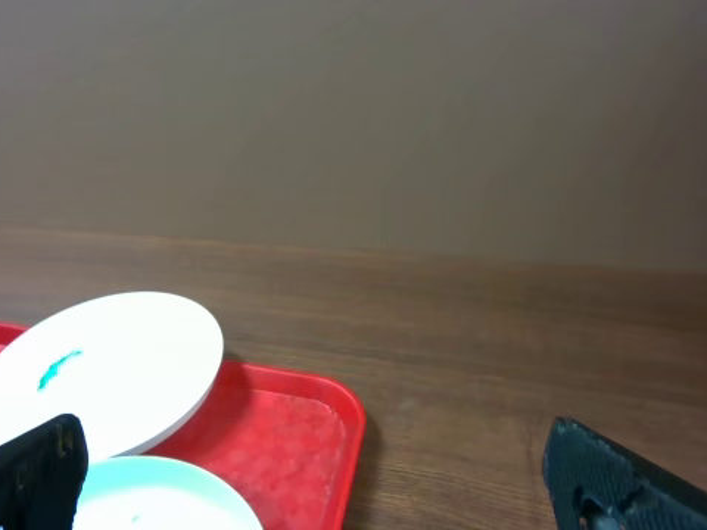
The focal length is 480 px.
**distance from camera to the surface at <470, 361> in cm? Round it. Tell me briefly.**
Around 42 cm.

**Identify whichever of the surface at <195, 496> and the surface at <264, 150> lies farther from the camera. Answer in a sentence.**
I think the surface at <264, 150>.

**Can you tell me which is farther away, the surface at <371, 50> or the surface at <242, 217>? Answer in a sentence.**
The more distant is the surface at <242, 217>.

